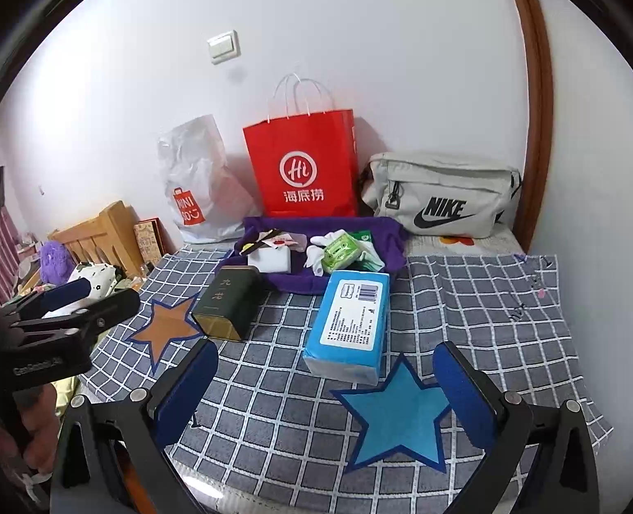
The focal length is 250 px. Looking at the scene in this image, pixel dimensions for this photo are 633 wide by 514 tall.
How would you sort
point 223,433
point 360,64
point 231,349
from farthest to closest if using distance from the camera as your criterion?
1. point 360,64
2. point 231,349
3. point 223,433

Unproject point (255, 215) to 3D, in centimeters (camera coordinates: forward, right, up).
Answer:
(64.2, -15.8, 10.8)

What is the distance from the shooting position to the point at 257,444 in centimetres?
24.0

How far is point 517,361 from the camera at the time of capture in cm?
25.2

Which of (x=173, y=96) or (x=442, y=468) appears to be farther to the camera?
(x=173, y=96)

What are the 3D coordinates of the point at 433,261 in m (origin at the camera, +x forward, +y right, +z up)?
(0.455, 0.226, -0.007)

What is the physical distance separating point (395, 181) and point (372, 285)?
272mm

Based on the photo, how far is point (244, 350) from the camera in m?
0.362

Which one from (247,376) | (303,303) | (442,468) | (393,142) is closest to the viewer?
(442,468)

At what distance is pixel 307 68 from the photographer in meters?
0.491

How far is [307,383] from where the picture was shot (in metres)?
0.304

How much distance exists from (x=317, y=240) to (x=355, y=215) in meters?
0.127

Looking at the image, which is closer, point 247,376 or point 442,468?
point 442,468

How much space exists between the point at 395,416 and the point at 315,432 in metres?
0.096

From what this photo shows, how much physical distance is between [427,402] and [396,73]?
0.649 m

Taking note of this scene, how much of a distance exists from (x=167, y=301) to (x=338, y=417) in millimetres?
426

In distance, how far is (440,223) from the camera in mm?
498

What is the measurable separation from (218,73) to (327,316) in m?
0.680

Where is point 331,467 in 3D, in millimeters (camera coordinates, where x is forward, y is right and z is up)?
(206, 14, -231)

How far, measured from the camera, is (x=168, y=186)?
54.3 centimetres

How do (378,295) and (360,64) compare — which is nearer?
(378,295)

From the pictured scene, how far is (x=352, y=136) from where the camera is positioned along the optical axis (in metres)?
0.530

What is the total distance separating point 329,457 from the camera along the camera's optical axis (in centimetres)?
21.8
